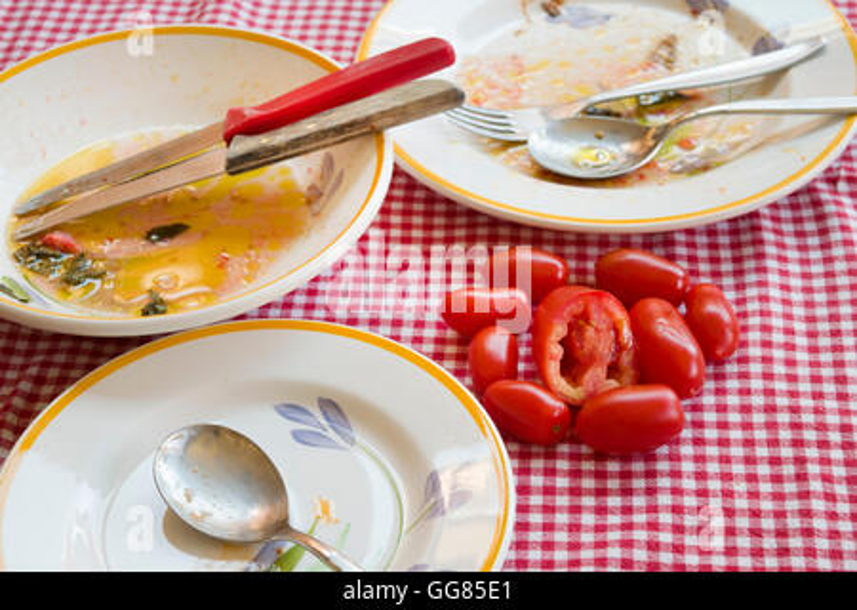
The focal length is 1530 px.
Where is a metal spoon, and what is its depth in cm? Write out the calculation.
Position in the image: (231, 490)
Endpoints: (160, 445), (360, 570)
Size in pixels = √((360 - 160)² + (570 - 445)²) = 236 px
Real size ≈ 9.5 cm
Depth = focal length · real size / size in pixels = 1530 · 9.5 / 236 = 61.6 cm
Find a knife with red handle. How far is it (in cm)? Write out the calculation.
Position in the image: (265, 115)
Endpoints: (14, 210), (448, 46)
Size in pixels = √((448 - 14)² + (210 - 46)²) = 464 px
Real size ≈ 21.4 cm
Depth = focal length · real size / size in pixels = 1530 · 21.4 / 464 = 70.6 cm
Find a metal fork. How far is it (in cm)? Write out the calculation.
Position in the image: (648, 88)
Endpoints: (454, 122), (823, 46)
Size in pixels = √((823 - 454)² + (122 - 46)²) = 377 px
Real size ≈ 19.4 cm
Depth = focal length · real size / size in pixels = 1530 · 19.4 / 377 = 78.7 cm
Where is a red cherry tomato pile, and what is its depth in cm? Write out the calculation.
Position in the image: (591, 347)
Endpoints: (442, 317), (732, 351)
Size in pixels = √((732 - 442)² + (351 - 317)²) = 292 px
Real size ≈ 12.8 cm
Depth = focal length · real size / size in pixels = 1530 · 12.8 / 292 = 67.1 cm
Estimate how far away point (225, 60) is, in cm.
78.3
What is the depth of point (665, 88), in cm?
79.5
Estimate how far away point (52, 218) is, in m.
0.717
